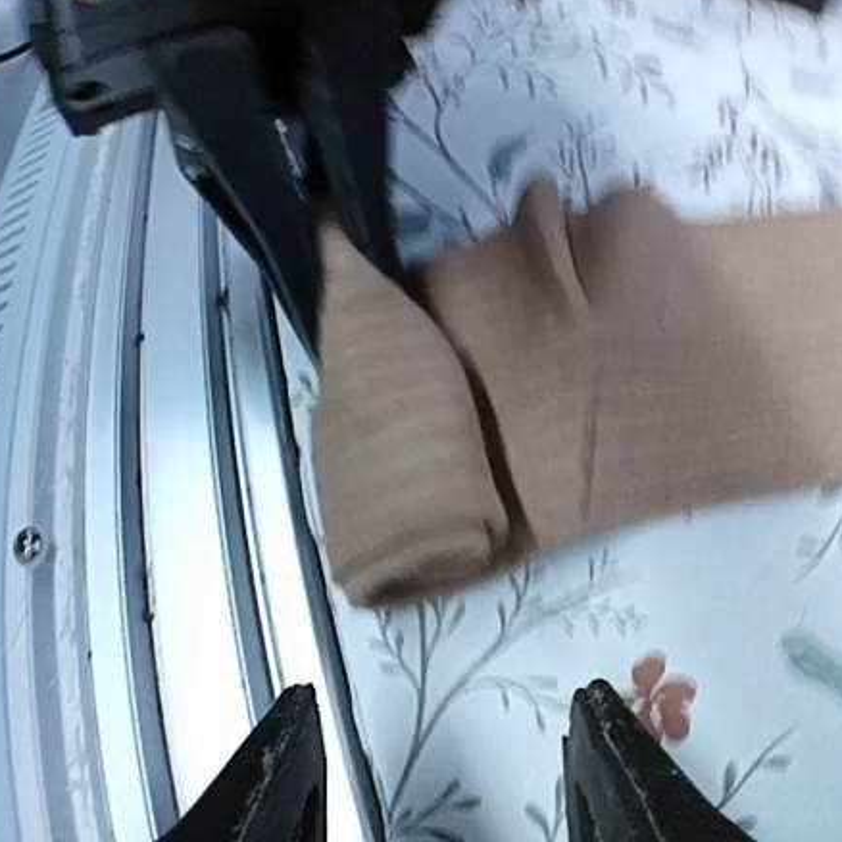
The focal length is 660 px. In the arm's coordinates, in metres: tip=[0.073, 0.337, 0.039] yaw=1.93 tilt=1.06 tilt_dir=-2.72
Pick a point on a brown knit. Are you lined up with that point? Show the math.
Brown knit: pixel (623, 362)
Going straight down, the gripper lands at: (465, 726)
Gap right in the image: about 0.041 m
Gap up in the image: about 0.074 m
Image right, in the arm's axes = (cos(yaw), sin(yaw)) = (cos(1.93), sin(1.93)) = (-0.352, 0.936)
Image up, in the arm's axes = (-sin(yaw), cos(yaw)) = (-0.936, -0.352)
Move = gap right * image right + gap up * image up = 0.041 * (-0.352, 0.936) + 0.074 * (-0.936, -0.352) = (-0.084, 0.012) m
Goal = tip + move = (0.073, 0.337) + (-0.084, 0.012) = (-0.011, 0.349) m
Length of the move = sqrt((-0.084)^2 + 0.012^2) = 0.085 m
Lined up (within 0.02 m)? 0.085 >= 0.02, so no
